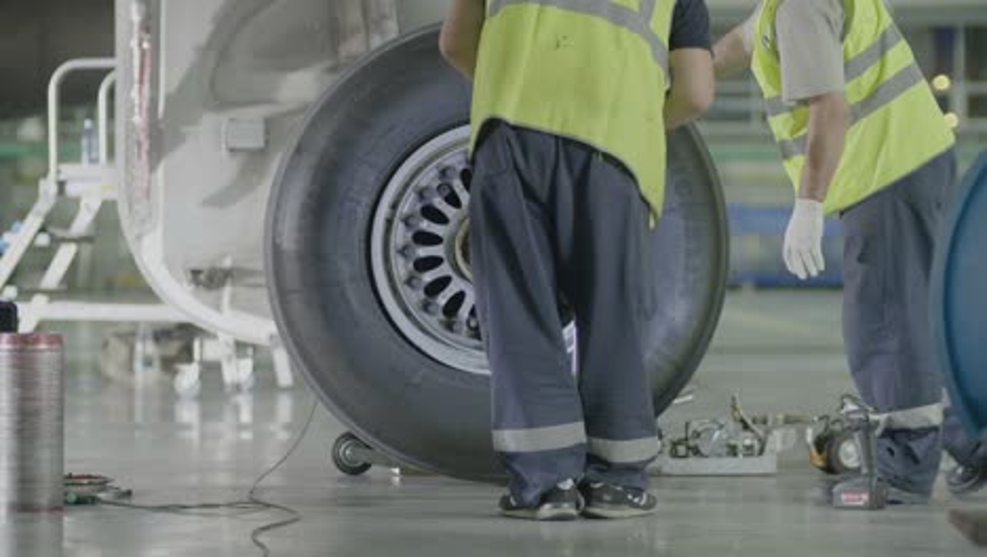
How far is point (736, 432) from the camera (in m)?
9.187
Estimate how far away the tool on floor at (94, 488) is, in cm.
816.4
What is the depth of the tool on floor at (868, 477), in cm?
786.3
